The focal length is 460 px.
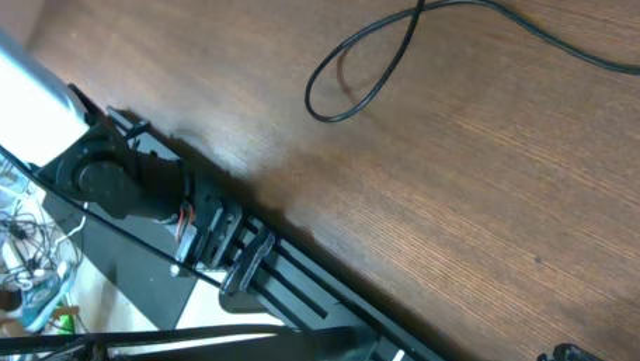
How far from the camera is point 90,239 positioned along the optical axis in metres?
0.607

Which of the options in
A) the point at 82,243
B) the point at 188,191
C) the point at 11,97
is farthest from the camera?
the point at 82,243

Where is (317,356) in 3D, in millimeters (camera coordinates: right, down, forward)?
(-1, 116, 298)

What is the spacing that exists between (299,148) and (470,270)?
195 mm

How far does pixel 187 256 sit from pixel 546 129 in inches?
12.77

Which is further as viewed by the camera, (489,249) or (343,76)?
(343,76)

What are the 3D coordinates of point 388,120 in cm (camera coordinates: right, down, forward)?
(5.8, -5.1, 38.8)

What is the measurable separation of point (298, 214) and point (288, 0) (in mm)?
228

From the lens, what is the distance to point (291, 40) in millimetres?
469

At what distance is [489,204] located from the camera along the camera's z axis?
32.7cm

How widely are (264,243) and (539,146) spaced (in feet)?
0.782

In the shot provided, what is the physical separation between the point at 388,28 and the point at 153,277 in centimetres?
36.9

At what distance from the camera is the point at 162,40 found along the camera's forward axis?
1.955ft

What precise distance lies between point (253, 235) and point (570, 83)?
28.5 centimetres

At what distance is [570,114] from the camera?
309mm

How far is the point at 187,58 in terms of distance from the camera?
559mm

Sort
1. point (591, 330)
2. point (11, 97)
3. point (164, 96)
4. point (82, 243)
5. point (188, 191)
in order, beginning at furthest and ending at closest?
1. point (82, 243)
2. point (164, 96)
3. point (188, 191)
4. point (11, 97)
5. point (591, 330)

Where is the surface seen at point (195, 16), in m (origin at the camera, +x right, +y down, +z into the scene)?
(-0.151, -0.200, 0.566)

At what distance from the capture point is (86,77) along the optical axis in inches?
27.01

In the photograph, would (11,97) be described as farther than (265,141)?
No

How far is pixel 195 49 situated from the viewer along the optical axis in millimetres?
553

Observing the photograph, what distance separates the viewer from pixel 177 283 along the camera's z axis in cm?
49.7

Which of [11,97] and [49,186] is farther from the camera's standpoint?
[49,186]
